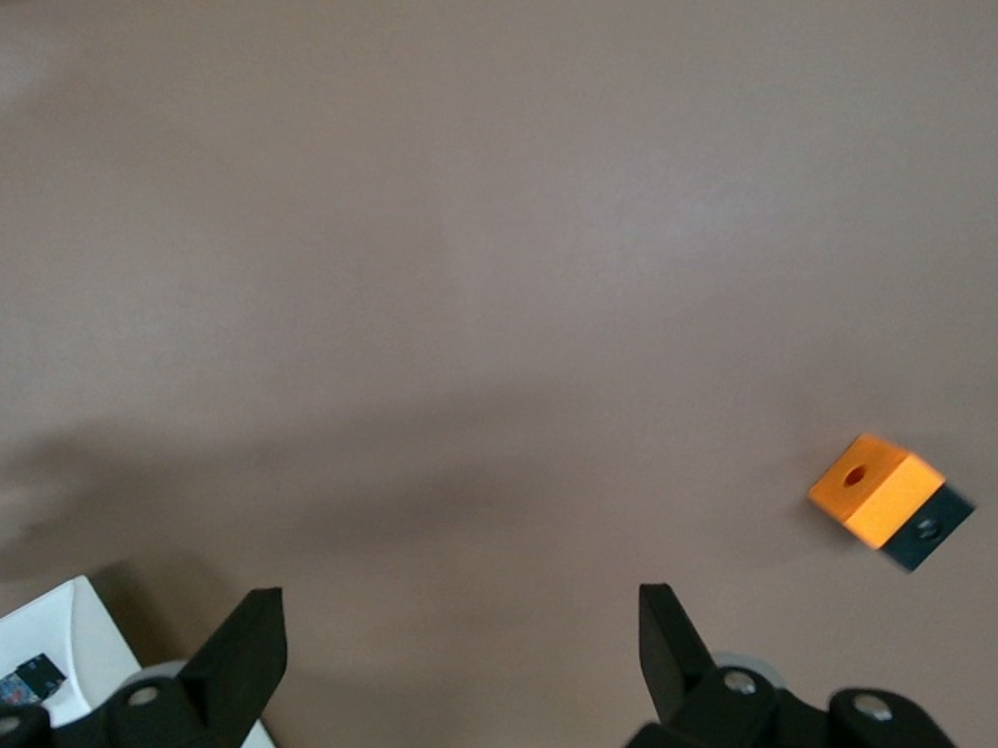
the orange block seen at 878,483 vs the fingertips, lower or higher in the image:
higher
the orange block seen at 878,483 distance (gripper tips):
0.412 metres
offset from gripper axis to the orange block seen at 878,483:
right: 0.297 metres and down: 0.055 metres
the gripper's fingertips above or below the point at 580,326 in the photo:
below
